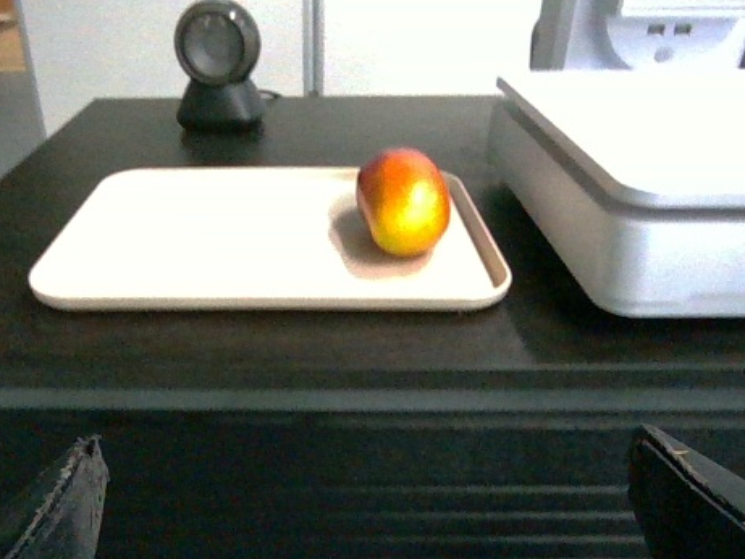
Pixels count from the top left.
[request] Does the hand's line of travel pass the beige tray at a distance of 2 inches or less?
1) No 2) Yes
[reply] 1
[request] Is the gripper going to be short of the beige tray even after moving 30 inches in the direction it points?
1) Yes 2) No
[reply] 2
